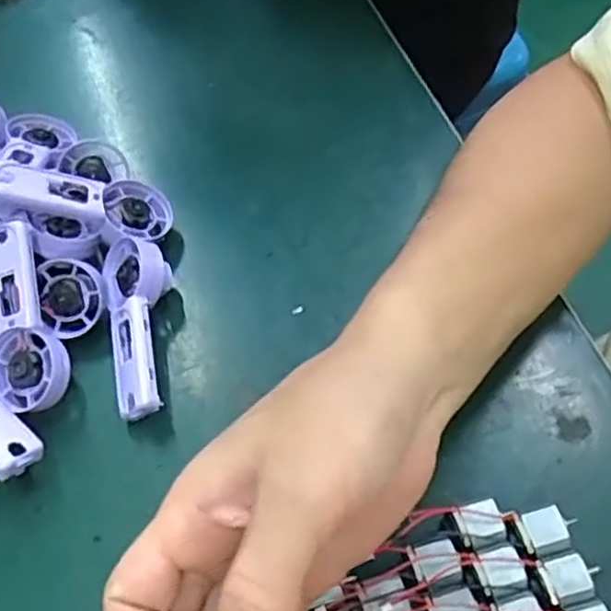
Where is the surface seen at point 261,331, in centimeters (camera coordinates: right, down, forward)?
(-2.3, 1.3, 37.3)

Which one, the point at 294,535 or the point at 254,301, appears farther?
the point at 254,301

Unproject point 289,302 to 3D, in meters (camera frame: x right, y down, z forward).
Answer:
(-0.009, -0.002, 0.385)

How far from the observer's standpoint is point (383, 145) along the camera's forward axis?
442 mm

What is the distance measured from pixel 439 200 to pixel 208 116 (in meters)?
0.199

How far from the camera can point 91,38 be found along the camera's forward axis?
496 millimetres

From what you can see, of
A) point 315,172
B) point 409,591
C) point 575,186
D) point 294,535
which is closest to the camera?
point 294,535

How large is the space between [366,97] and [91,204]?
194 mm

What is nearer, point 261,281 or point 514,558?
point 514,558

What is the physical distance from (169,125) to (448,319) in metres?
0.263

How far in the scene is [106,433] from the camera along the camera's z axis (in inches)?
13.73

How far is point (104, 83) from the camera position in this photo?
1.541ft

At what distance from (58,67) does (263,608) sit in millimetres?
401

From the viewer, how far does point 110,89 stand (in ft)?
1.527

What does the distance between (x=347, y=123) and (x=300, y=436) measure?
11.21 inches

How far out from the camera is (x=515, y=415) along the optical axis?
0.347m

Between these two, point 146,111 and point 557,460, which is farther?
point 146,111

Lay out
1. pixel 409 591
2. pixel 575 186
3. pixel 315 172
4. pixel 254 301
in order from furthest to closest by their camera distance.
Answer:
pixel 315 172 → pixel 254 301 → pixel 575 186 → pixel 409 591

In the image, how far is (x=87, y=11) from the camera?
512 millimetres

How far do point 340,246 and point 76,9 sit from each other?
0.276 m

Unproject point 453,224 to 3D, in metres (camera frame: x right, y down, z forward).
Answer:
(0.060, -0.033, 0.302)

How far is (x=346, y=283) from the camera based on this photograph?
0.389 metres

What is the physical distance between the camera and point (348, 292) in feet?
1.266
